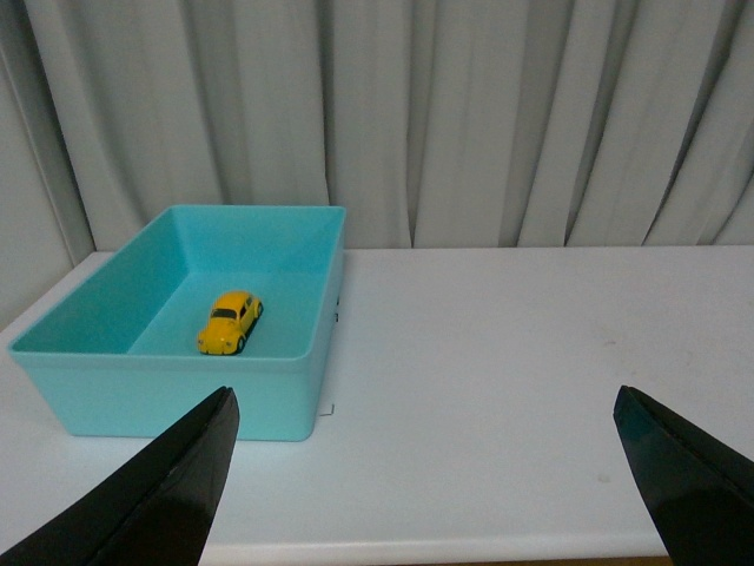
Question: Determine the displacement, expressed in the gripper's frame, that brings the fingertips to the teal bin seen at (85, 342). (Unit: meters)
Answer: Left by 0.284 m / down by 0.194 m / forward by 0.280 m.

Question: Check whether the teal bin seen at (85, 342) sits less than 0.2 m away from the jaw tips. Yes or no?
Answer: No.

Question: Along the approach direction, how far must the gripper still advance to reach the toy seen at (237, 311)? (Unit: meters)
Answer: 0.343 m.

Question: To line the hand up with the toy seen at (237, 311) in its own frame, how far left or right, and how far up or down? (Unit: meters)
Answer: Left by 0.156 m / down by 0.200 m.

